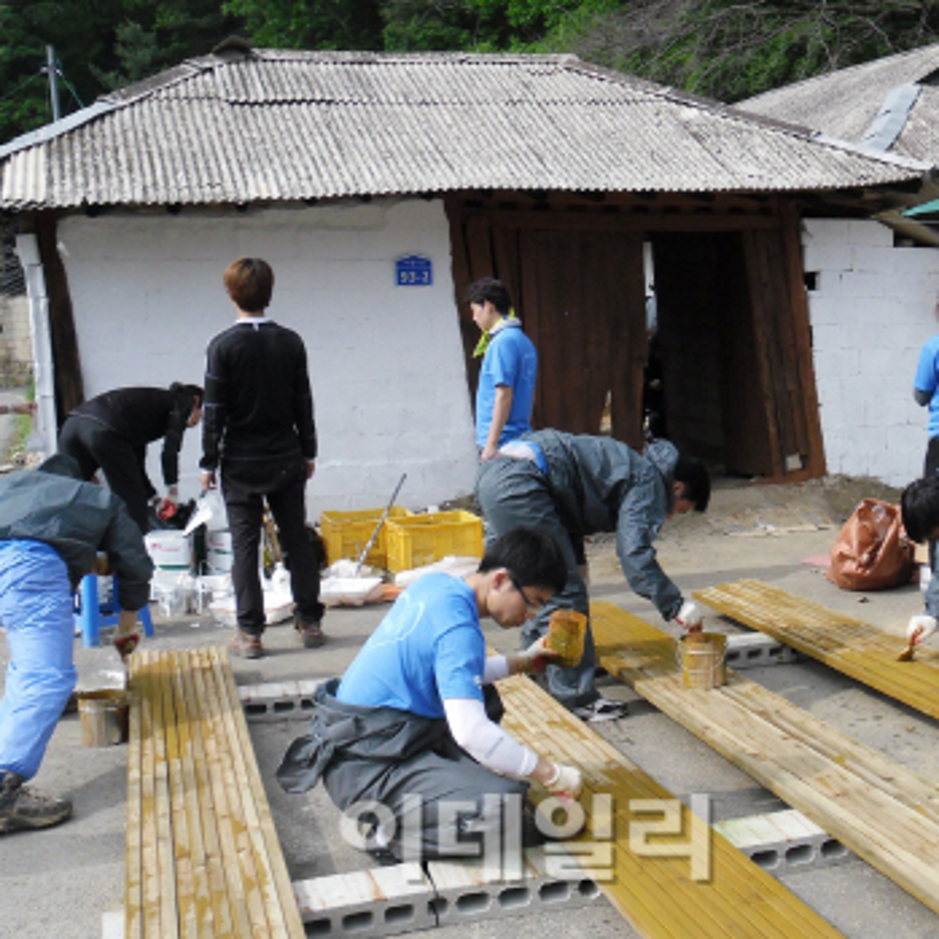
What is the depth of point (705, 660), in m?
4.848
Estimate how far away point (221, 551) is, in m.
7.434
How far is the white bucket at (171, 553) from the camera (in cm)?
710.2
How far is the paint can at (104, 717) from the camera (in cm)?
471.5
